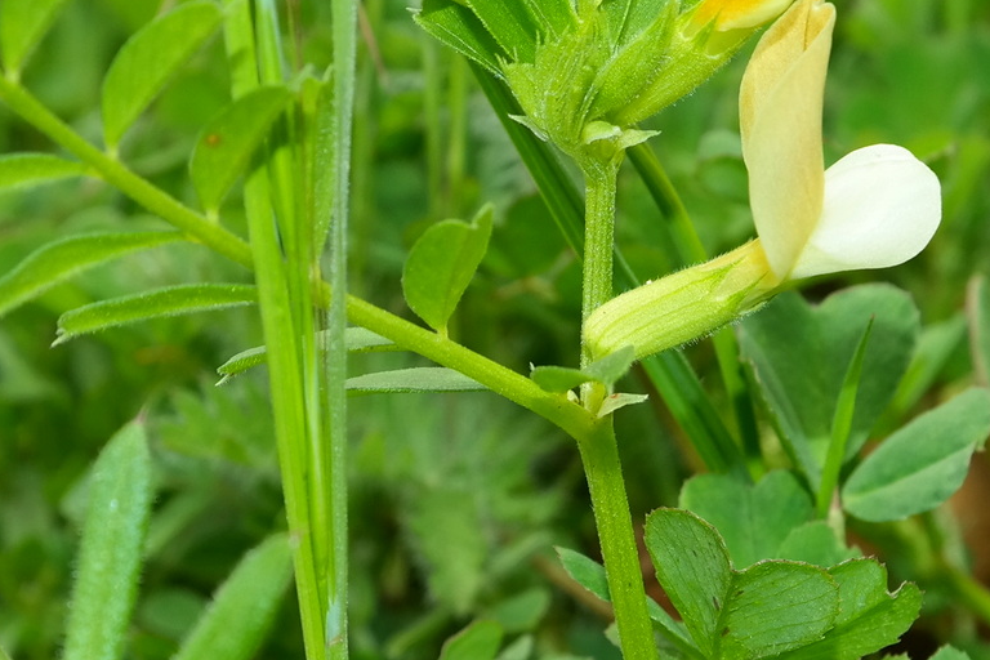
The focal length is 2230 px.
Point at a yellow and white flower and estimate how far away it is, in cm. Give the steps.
Position in the image: (785, 201)
Edges: (641, 356), (834, 10)
Span in pixels = sqrt((834 - 641)^2 + (356 - 10)^2) = 396 px
Actual span ≈ 2.8 cm
Depth = focal length * actual span / span in pixels = 2230 * 2.8 / 396 = 15.8 cm
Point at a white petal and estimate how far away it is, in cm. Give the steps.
Position in the image: (872, 212)
Edges: (794, 277), (926, 165)
Span in pixels = sqrt((926 - 794)^2 + (277 - 165)^2) = 173 px
Actual span ≈ 1.2 cm
Depth = focal length * actual span / span in pixels = 2230 * 1.2 / 173 = 15.5 cm
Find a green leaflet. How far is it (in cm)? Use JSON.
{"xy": [97, 615], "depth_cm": 15.0}
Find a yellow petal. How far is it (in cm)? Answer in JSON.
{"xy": [786, 126], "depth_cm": 15.3}
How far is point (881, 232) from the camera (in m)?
0.158
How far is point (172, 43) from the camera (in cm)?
15.9
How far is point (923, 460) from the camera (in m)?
0.188
